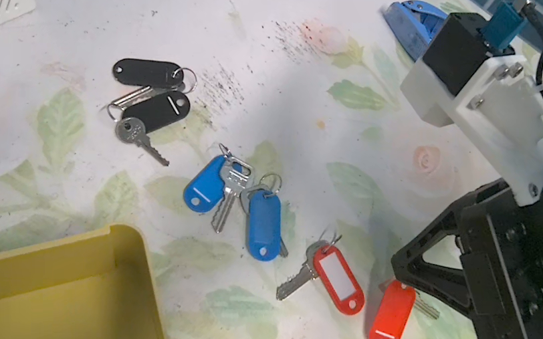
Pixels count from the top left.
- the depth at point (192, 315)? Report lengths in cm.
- 27.6 cm
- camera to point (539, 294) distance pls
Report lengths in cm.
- 18.7 cm
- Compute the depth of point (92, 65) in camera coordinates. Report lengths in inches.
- 13.3 in
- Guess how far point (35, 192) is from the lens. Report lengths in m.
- 0.289 m
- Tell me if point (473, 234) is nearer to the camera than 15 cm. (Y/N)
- N
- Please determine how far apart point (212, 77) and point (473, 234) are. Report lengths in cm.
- 23.1 cm
